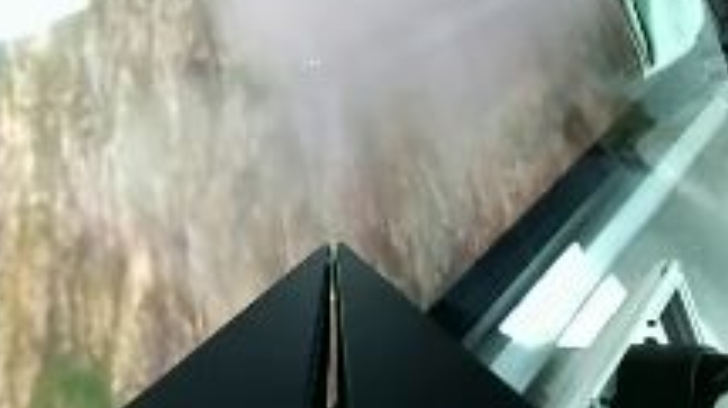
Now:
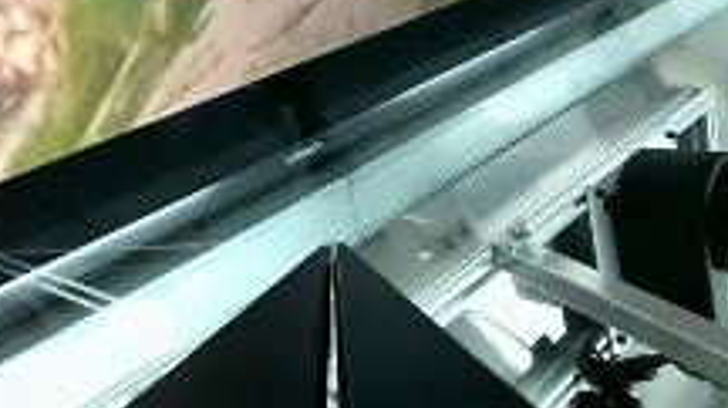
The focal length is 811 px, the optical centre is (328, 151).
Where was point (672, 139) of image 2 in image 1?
[654, 326]
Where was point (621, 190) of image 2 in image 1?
[621, 390]
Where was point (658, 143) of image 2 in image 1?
[643, 333]
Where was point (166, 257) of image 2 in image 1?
out of view
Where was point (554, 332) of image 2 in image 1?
out of view
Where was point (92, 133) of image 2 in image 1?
out of view
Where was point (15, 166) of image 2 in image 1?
out of view
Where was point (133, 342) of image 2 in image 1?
out of view
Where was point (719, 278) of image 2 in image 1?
out of view
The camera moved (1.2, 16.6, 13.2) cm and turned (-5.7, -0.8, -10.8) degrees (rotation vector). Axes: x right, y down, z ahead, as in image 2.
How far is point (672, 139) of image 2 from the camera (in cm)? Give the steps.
Same point in image 1: (654, 326)
Lens distortion: small
Without the rotation = (654, 326) rotated by (5.7, 0.8, 10.8) degrees = (630, 302)
Parallax in y = 302 − 139 = 163 px
Pixels from centre = 302 − 151 = 151 px
Depth = (focal length × move down − pixels from centre × move ahead) / parallax = (811 × 16.6 − 151 × 13.2) / 163 = (13462.6 − 1993.2) / 163 = 11469.4 / 163 = 70.4 cm
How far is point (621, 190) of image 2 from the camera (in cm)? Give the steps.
Same point in image 1: (621, 390)
Lens distortion: small
Without the rotation = (621, 390) rotated by (5.7, 0.8, 10.8) degrees = (584, 356)
Parallax in y = 356 − 190 = 166 px
Pixels from centre = 356 − 151 = 205 px
Depth = (focal length × move down − pixels from centre × move ahead) / parallax = (811 × 16.6 − 205 × 13.2) / 166 = (13462.6 − 2706) / 166 = 10756.6 / 166 = 64.8 cm
